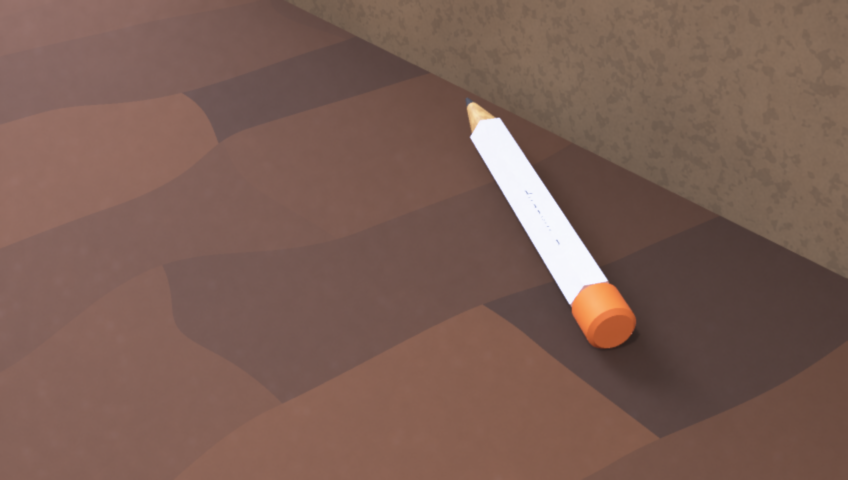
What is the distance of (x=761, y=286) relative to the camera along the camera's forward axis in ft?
0.717

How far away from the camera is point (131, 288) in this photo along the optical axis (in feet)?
0.724

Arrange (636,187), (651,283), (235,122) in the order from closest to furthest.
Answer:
1. (651,283)
2. (636,187)
3. (235,122)

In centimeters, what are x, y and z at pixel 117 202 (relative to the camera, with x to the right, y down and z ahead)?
(-7.7, -0.9, 24.9)

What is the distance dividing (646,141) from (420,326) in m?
0.082

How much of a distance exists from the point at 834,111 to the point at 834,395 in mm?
59

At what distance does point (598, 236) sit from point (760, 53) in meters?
0.055

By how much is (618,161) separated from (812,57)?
6.4cm

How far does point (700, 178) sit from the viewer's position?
241mm

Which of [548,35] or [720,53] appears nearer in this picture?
[720,53]

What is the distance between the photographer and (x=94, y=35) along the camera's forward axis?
0.330 meters

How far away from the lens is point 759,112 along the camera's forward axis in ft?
0.722

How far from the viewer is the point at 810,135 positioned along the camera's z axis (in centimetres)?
21.3

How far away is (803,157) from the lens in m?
0.216

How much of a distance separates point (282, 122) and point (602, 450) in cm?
14.3

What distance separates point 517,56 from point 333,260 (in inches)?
3.35

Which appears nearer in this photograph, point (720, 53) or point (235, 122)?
point (720, 53)

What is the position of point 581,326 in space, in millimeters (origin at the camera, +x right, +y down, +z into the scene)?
(32, 18, 201)

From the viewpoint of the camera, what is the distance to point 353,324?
210 millimetres

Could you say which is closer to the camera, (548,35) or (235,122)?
(548,35)

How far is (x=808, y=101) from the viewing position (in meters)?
0.210

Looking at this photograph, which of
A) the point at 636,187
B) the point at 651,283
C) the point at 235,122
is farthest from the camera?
the point at 235,122

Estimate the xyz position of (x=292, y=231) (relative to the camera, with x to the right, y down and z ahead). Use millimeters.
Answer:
(-32, -2, 237)
